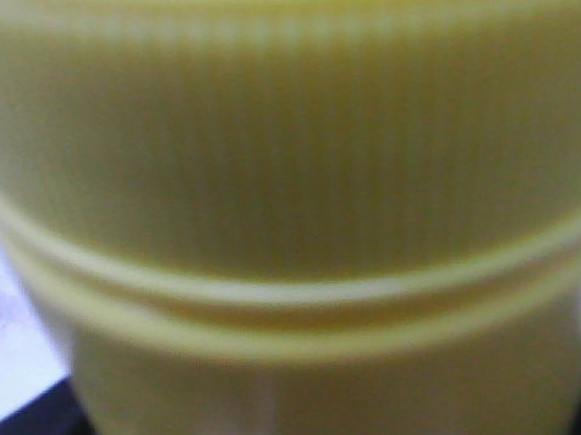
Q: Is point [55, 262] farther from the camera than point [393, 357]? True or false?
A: True.
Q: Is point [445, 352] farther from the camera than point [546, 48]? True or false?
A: False.
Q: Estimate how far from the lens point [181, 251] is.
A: Approx. 9.7 centimeters.
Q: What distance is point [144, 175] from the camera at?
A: Approx. 9.5 centimeters.
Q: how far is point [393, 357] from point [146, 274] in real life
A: Approx. 4.4 centimeters.
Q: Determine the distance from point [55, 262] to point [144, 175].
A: Approx. 3.3 centimeters.
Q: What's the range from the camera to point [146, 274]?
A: Approx. 10.1 centimeters.
